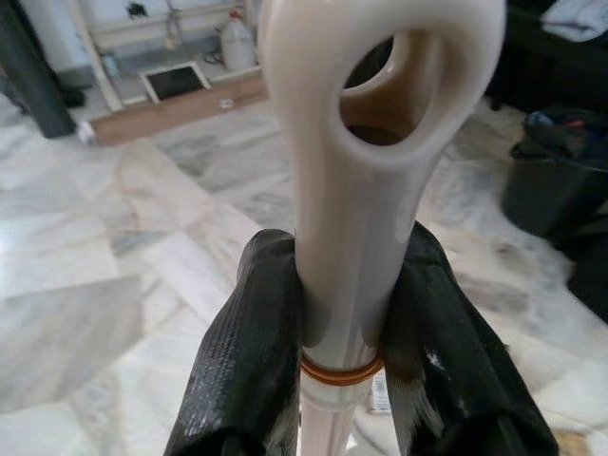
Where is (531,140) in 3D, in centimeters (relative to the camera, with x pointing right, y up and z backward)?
(55.7, 21.6, -96.3)

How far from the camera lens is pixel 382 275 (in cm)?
7.0

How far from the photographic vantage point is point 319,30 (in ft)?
0.20

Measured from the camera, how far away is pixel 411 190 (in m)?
0.06

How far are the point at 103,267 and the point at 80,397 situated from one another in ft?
1.10

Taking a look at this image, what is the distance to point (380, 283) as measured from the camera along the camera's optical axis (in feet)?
0.23

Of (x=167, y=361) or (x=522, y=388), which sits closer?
(x=522, y=388)

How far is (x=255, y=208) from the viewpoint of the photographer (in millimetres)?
1165

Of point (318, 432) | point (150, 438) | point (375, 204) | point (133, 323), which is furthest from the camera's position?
point (133, 323)

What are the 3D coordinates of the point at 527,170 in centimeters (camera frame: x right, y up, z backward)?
(56.2, 14.4, -98.9)

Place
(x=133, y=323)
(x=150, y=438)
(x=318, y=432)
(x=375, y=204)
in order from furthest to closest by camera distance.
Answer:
(x=133, y=323) > (x=150, y=438) > (x=318, y=432) > (x=375, y=204)

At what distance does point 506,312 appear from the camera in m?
0.92

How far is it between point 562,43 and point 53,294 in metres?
1.46

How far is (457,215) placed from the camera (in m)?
1.14

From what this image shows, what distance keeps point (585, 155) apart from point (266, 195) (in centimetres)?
84.0

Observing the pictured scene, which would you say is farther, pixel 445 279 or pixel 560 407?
pixel 560 407

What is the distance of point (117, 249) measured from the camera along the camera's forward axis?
106.8cm

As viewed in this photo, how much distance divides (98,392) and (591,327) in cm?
110.9

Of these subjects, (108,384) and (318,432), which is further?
(108,384)

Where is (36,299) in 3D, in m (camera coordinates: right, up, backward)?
(-0.673, -0.181, -0.960)

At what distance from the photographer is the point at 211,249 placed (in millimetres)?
1061

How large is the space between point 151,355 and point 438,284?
3.021 ft

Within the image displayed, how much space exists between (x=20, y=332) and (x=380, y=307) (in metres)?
1.10
